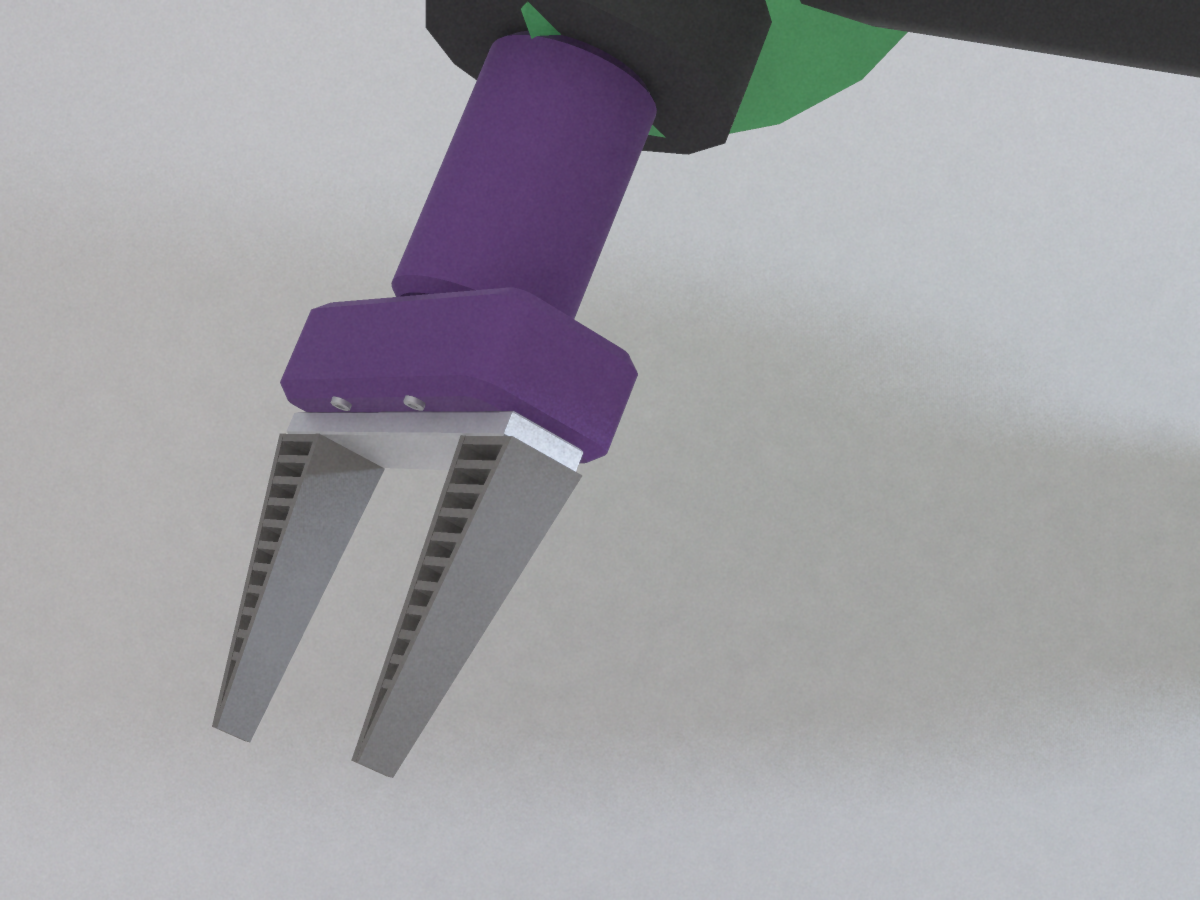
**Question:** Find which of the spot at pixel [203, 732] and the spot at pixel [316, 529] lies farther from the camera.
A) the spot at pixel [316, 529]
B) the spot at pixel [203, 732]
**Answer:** B

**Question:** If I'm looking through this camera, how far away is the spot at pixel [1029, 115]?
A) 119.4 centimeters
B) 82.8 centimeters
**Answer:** B

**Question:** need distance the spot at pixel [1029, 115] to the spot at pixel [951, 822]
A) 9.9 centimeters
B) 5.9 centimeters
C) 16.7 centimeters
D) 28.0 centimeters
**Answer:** D

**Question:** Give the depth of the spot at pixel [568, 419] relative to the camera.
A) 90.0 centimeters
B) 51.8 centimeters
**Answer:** B

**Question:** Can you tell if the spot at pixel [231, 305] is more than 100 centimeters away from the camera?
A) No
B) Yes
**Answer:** A

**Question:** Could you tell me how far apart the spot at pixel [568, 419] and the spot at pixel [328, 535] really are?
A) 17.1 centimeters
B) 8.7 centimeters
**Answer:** B

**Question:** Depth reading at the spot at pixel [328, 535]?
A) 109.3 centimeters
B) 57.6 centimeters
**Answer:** B

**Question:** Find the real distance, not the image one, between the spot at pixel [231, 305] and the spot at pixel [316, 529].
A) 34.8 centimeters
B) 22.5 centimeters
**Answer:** B

